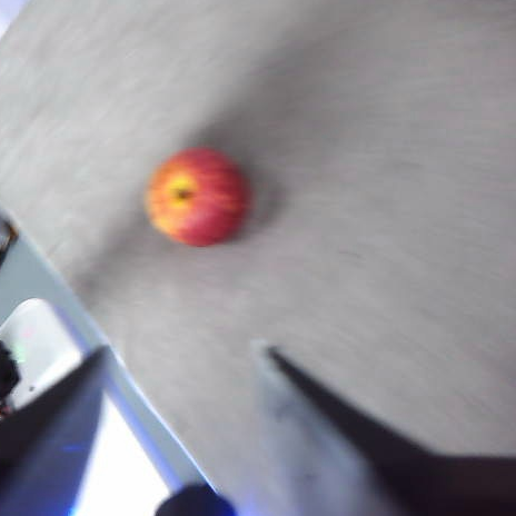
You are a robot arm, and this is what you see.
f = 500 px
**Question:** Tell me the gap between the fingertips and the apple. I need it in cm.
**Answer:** 23

